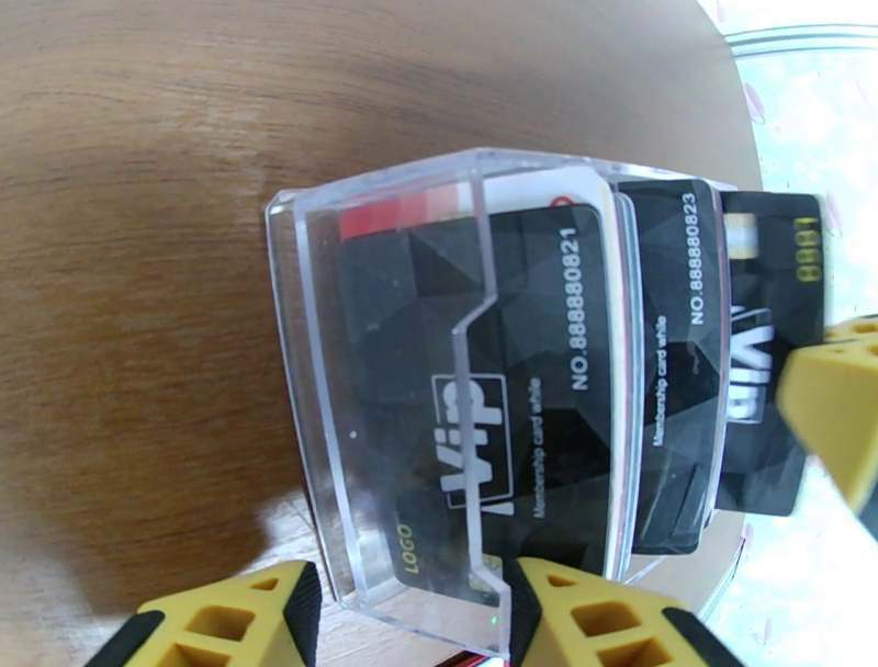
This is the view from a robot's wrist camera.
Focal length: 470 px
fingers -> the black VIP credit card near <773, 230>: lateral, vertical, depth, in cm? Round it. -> Right by 9cm, then up by 7cm, then forward by 3cm.
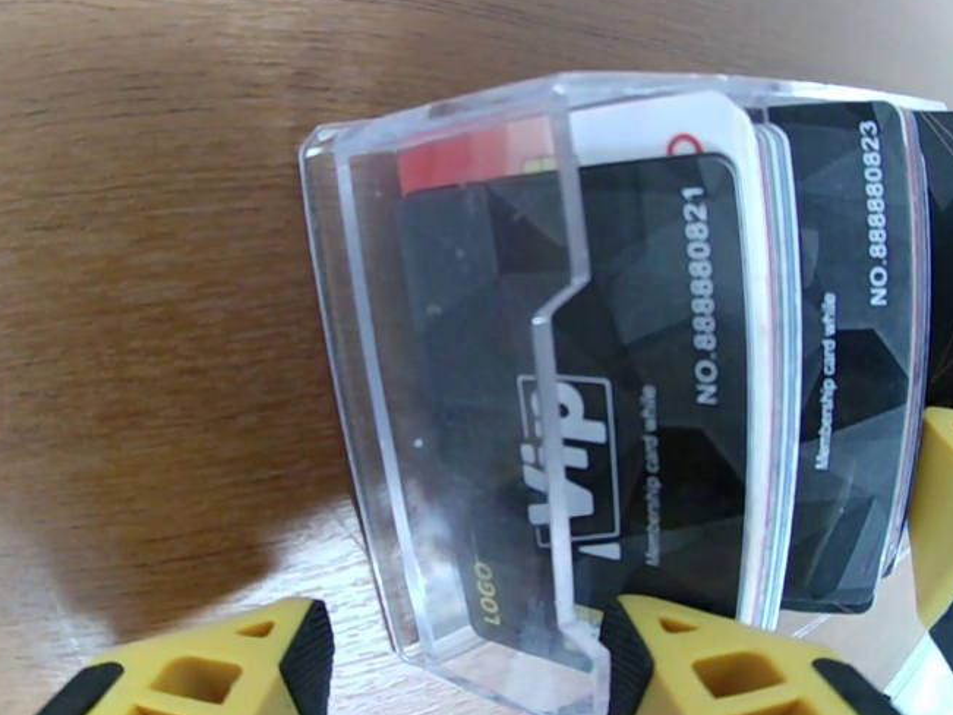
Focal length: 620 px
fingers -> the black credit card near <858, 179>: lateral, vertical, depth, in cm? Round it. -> Right by 5cm, then up by 7cm, then forward by 2cm.
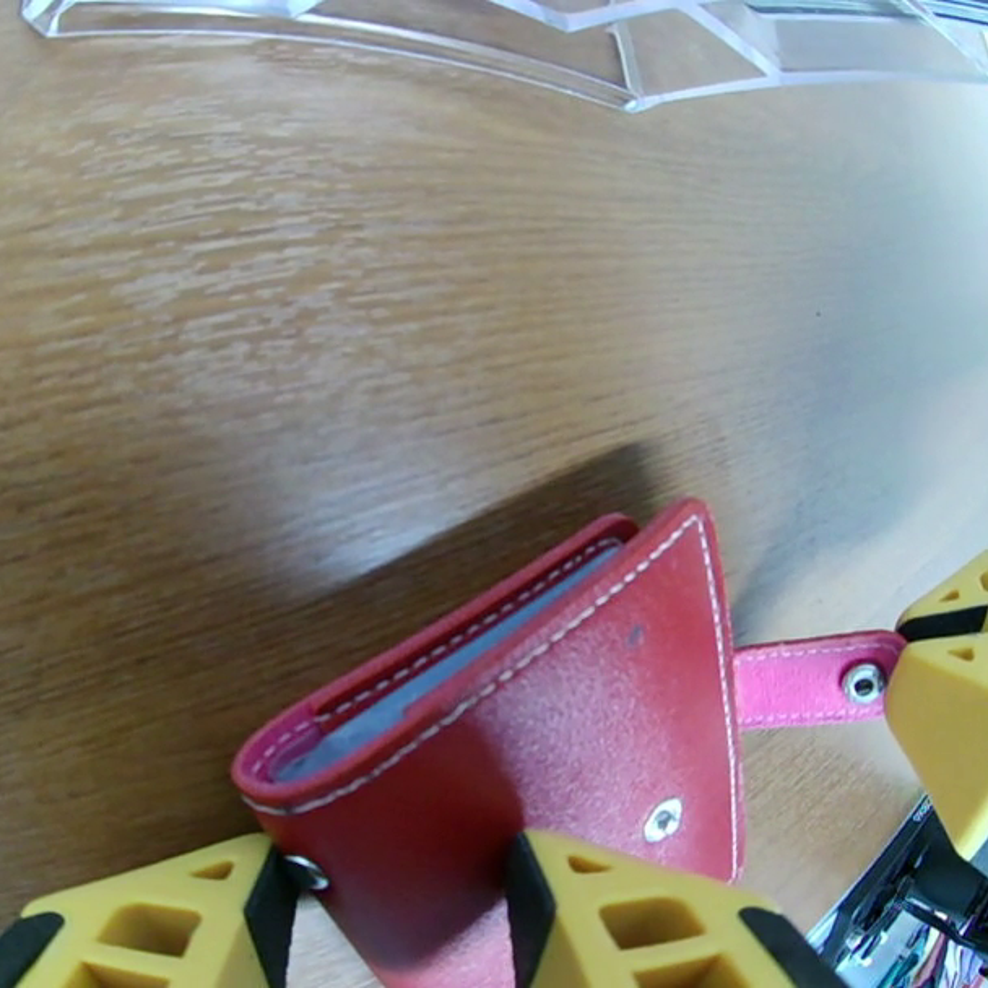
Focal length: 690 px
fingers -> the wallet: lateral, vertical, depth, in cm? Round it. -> Right by 2cm, then up by 2cm, then forward by 1cm.
